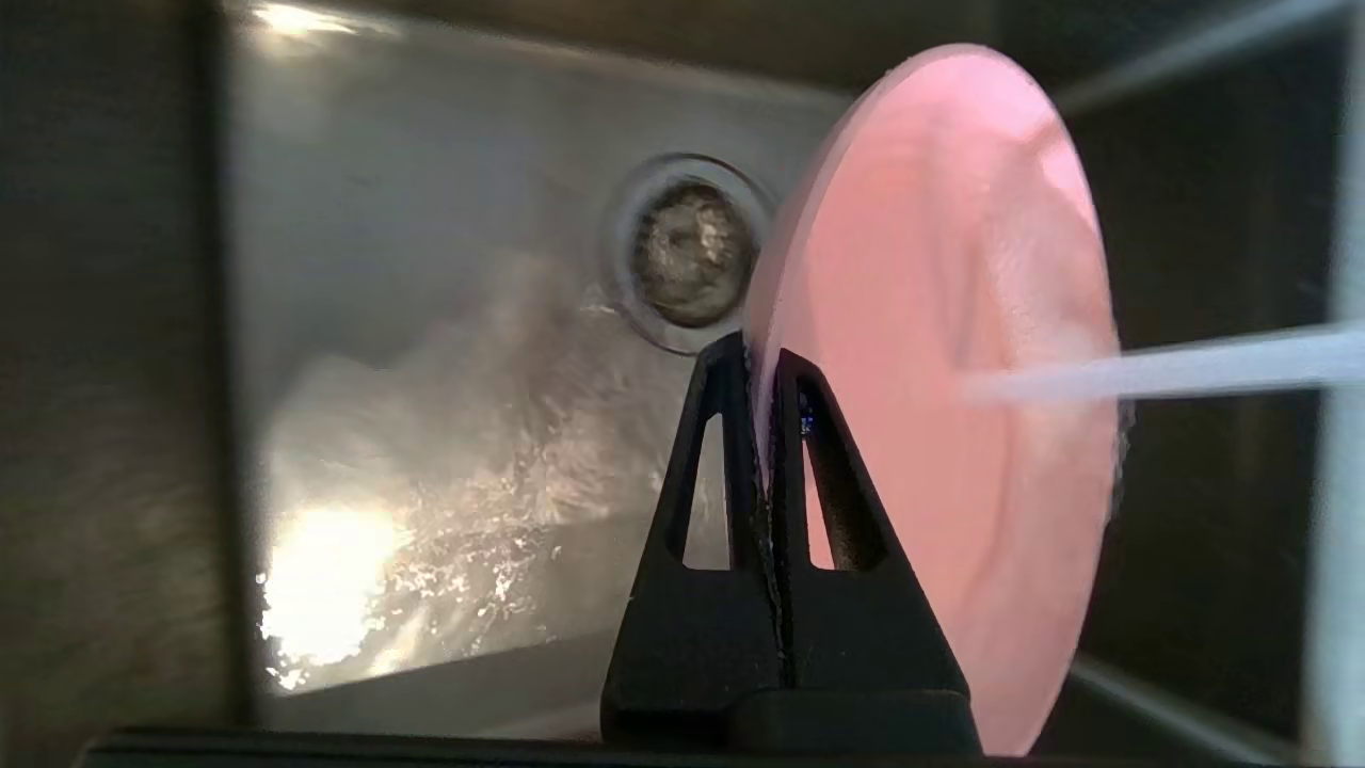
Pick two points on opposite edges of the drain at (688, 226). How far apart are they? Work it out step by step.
Actual size: about 11.5 cm
Opposite edges: (655, 342), (708, 158)
Size in the image = sqrt((708 - 655)^2 + (342 - 158)^2) = 191 px
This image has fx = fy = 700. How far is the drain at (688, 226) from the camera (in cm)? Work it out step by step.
Distance from the camera = focal length * actual size / size in the image = 700 * 11.5 / 191 = 42.1 cm
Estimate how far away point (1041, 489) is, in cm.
24.9
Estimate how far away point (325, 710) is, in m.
0.33
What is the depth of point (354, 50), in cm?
33.3
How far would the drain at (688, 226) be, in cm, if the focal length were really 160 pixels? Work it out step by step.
Distance from the camera = focal length * actual size / size in the image = 160 * 11.5 / 191 = 9.6 cm
